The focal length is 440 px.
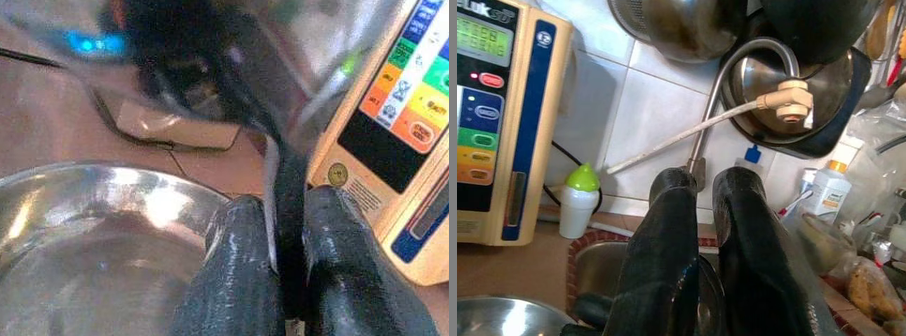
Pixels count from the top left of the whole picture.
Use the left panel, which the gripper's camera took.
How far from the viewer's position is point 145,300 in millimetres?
217

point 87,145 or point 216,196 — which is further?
point 87,145

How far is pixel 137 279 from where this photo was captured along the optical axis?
223 millimetres

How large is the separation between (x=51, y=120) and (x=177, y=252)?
161 millimetres

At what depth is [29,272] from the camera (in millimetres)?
199

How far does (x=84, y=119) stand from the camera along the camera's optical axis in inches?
13.83

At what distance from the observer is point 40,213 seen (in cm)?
21.2

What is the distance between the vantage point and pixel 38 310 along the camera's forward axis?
0.19 meters

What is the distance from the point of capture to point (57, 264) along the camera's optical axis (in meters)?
0.21

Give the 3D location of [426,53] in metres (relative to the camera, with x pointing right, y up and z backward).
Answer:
(0.137, 0.078, -0.287)

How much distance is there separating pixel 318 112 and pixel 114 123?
0.32 meters

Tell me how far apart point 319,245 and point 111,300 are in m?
0.17

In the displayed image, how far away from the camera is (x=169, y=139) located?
342 millimetres

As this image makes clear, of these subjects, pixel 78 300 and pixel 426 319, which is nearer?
pixel 426 319

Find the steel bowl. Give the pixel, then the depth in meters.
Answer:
(69, 291), 0.205 meters

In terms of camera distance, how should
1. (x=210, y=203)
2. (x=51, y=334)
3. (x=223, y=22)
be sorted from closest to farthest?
(x=223, y=22)
(x=51, y=334)
(x=210, y=203)

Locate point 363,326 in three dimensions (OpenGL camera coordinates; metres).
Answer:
(0.019, -0.021, -0.056)

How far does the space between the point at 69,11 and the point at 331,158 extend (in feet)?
1.02
